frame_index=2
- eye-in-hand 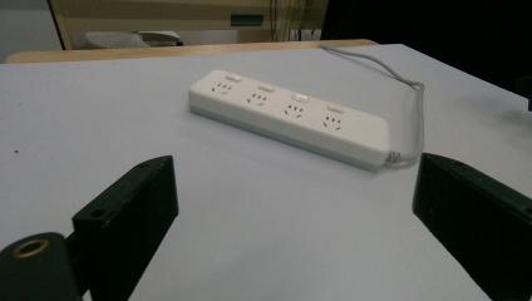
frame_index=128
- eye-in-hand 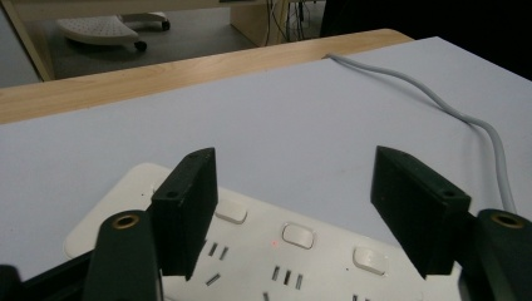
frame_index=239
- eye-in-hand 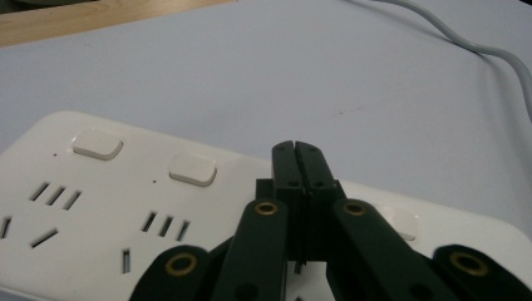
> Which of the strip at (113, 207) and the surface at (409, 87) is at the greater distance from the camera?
The surface at (409, 87) is more distant.
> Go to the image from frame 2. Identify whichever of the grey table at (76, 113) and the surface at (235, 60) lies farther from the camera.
Looks like the surface at (235, 60).
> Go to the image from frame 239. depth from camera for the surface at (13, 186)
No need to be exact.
Approximately 0.10 m.
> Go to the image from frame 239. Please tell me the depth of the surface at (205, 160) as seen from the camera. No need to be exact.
Roughly 0.11 m from the viewpoint.
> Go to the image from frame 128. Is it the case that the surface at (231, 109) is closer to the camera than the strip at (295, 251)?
No.
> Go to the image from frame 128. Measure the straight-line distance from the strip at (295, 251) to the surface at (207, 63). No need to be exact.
approx 0.31 m
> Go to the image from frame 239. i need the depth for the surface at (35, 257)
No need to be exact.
It's roughly 0.08 m from the lens.
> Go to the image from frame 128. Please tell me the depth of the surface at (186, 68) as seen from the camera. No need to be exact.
That's 0.37 m.
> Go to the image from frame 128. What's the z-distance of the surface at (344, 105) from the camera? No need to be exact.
Close to 0.31 m.
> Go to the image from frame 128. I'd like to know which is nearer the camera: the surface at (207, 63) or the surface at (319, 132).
That's the surface at (319, 132).
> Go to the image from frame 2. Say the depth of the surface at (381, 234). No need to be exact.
About 0.22 m from the camera.
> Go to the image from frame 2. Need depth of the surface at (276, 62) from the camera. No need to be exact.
Maybe 0.47 m.
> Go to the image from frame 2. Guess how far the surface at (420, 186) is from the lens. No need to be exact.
Depth: 0.09 m.
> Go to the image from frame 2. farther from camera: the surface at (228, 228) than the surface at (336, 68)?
No.
